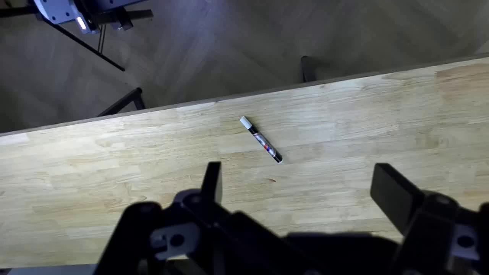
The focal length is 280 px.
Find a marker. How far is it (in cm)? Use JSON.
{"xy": [263, 140], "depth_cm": 64.7}
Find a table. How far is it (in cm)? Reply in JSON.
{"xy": [114, 183], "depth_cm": 78.8}
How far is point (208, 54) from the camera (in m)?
1.293
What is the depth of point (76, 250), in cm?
96.4
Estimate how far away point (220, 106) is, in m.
0.636
